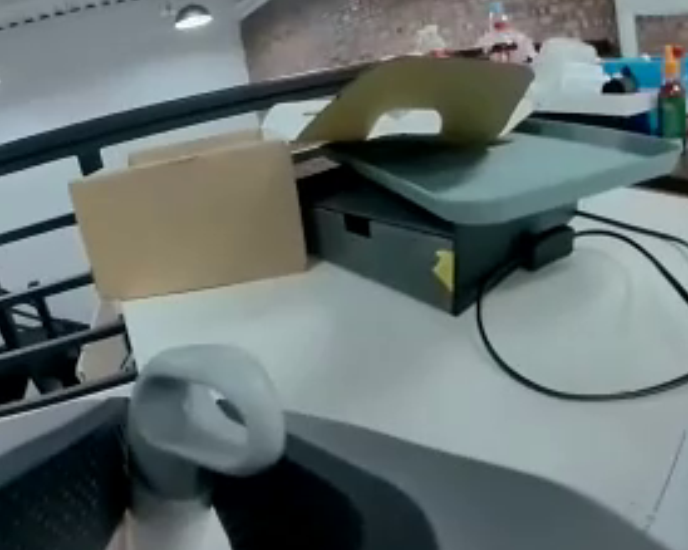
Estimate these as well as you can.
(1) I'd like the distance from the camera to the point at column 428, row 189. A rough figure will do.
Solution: Somewhere near 27 cm.
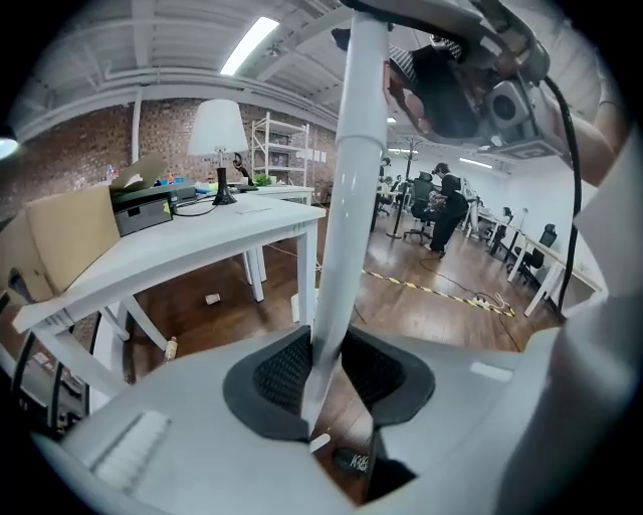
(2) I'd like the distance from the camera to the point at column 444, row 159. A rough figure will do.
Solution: Somewhere near 411 cm.
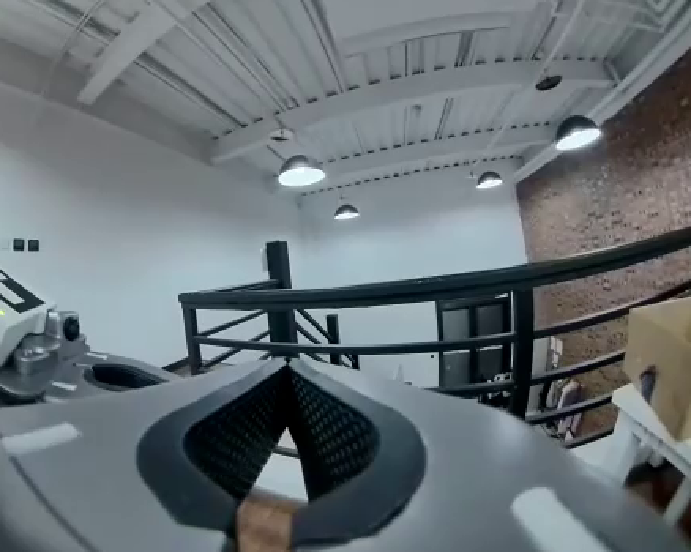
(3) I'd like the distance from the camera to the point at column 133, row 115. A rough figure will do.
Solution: Somewhere near 147 cm.
